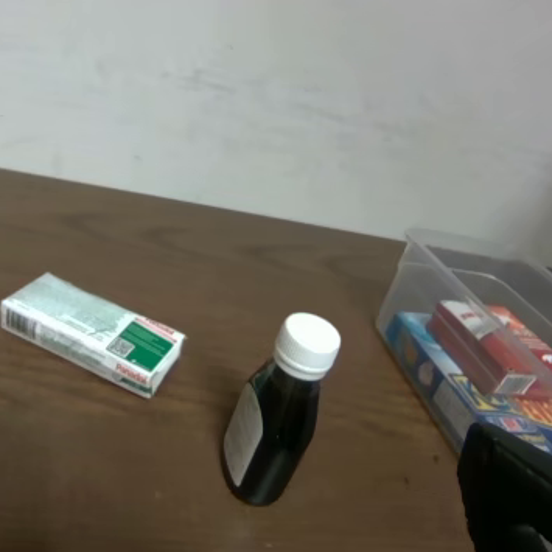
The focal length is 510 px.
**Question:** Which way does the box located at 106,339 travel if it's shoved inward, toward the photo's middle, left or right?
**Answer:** Right.

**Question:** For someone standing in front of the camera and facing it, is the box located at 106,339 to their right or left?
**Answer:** Right.

